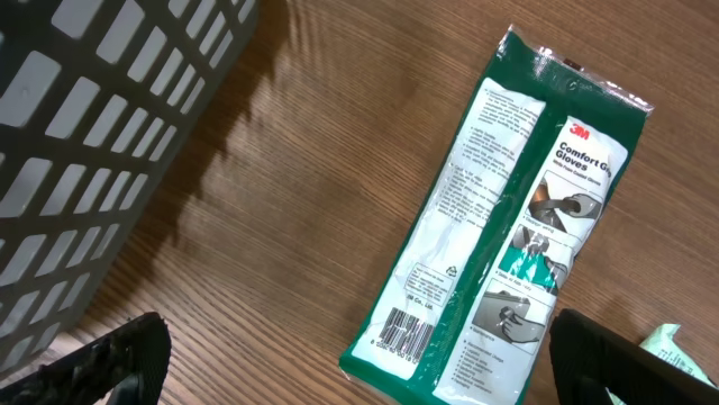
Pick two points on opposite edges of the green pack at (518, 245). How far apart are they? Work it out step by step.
Physical size ≈ 12.1 cm
Edge pixels: (426, 199), (568, 271)
Apparent size = sqrt((568 - 426)^2 + (271 - 199)^2) = 159 px
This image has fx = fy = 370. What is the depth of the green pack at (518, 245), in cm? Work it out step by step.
Depth = focal length * physical size / apparent size = 370 * 12.1 / 159 = 28.2 cm
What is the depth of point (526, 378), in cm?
27.2
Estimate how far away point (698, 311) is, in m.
0.29
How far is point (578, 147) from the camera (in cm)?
28.2
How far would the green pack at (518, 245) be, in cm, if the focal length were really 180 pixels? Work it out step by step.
Depth = focal length * physical size / apparent size = 180 * 12.1 / 159 = 13.7 cm
